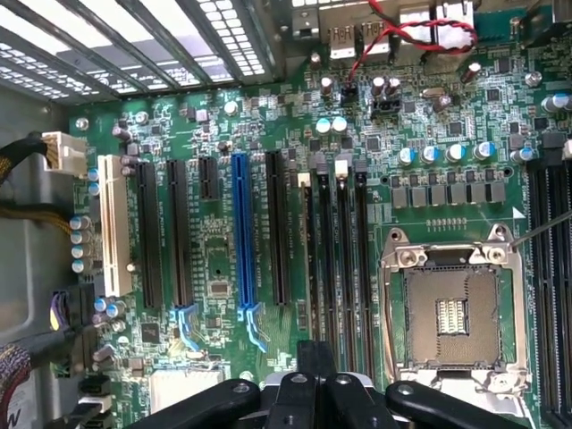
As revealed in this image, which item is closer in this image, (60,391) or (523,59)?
(523,59)

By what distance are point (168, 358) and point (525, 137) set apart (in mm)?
249

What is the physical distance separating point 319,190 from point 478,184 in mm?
86

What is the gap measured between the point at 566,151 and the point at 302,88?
0.467 feet

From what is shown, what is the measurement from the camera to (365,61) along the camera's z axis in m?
0.198

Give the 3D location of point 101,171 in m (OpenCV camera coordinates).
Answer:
(-0.111, -0.029, 0.211)

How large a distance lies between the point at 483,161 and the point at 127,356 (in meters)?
0.248

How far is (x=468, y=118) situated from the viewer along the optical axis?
0.646 feet

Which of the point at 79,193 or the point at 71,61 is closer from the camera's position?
the point at 71,61

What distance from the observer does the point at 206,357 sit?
21.9 centimetres

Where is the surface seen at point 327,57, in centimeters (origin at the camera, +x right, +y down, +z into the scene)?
(2.5, -9.5, 20.6)

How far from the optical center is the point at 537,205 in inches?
7.34

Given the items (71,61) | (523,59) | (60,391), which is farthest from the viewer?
(60,391)

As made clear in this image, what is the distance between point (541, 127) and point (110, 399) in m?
0.307

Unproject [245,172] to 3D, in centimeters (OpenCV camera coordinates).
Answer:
(-2.3, -2.7, 20.5)

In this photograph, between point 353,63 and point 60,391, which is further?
point 60,391

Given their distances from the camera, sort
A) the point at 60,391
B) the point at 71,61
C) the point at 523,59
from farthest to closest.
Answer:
the point at 60,391 → the point at 523,59 → the point at 71,61

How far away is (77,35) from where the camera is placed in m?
0.151

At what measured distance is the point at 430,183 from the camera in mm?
200

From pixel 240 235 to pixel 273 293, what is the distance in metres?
0.039

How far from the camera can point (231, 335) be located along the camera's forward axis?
21.7 cm

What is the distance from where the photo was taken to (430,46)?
0.579 ft

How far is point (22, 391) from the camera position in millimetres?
198
